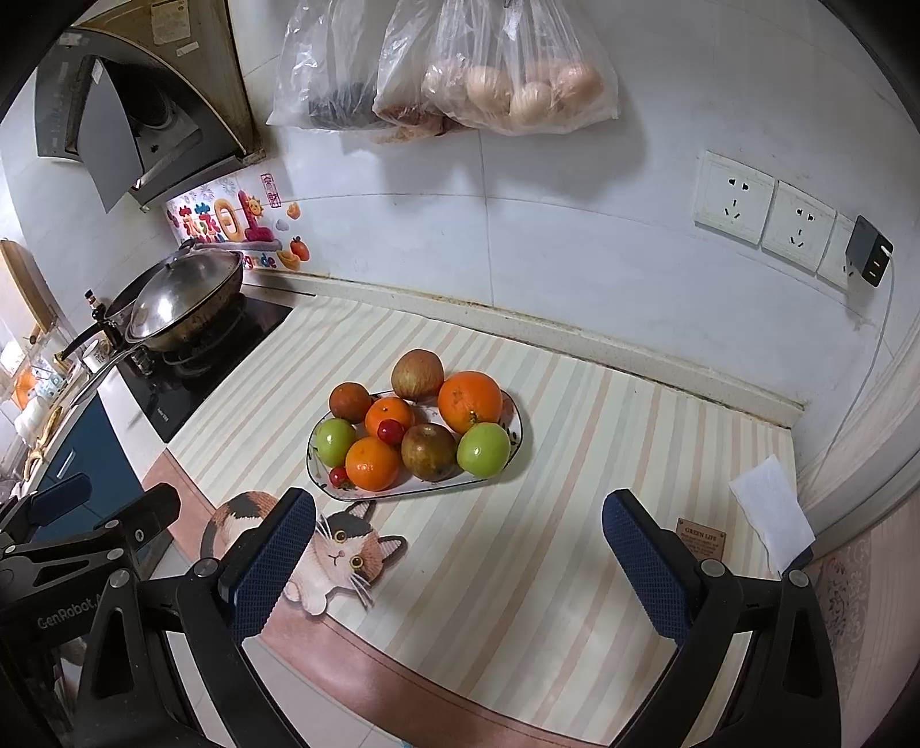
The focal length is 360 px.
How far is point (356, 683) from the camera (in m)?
0.26
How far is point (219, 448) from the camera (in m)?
0.48
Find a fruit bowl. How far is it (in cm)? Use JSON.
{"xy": [407, 484], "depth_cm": 40.9}
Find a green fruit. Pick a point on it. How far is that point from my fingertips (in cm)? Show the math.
Where the fingertips would meet: at (461, 488), depth ≈ 12.9 cm
Green fruit: at (483, 450), depth ≈ 36.7 cm
Ahead = object depth - fingertip depth = 36.7 - 12.9 = 23.8 cm
Right of the fingertips ≈ 2.6 cm
Down from the fingertips ≈ 2.6 cm
Straight-line distance = √(ahead² + right² + down²) = √(23.8² + 2.6² + 2.6²) = 24.1 cm
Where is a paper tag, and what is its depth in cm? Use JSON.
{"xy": [704, 541], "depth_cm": 31.8}
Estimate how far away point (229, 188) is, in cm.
61.6
